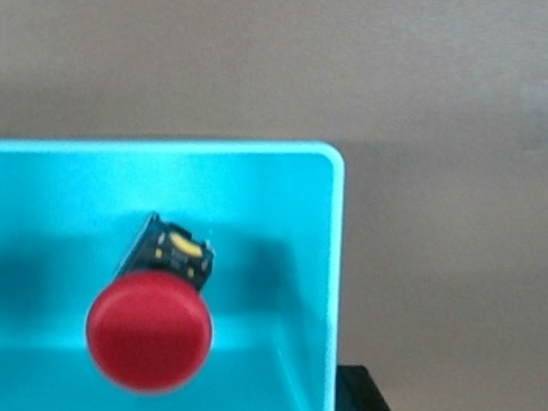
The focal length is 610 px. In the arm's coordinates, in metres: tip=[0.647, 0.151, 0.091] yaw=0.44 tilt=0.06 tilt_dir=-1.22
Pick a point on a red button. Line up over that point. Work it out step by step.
Red button: pixel (150, 319)
Going straight down, the gripper lands at: (165, 345)
Offset right in the picture ≈ -0.004 m
Offset up in the picture ≈ 0.008 m
Picture right, in the arm's axes = (cos(yaw), sin(yaw)) = (cos(0.44), sin(0.44)) = (0.905, 0.426)
Picture up, in the arm's axes = (-sin(yaw), cos(yaw)) = (-0.426, 0.905)
Move = offset right · picture right + offset up · picture up = -0.004 · (0.905, 0.426) + 0.008 · (-0.426, 0.905) = (-0.007, 0.006) m
New position = tip + move = (0.647, 0.151) + (-0.007, 0.006) = (0.640, 0.157) m
Length of the move = √((-0.007)² + 0.006²) = 0.009 m
Lined up before the move (within 0.02 m)? 0.009 < 0.02, so yes
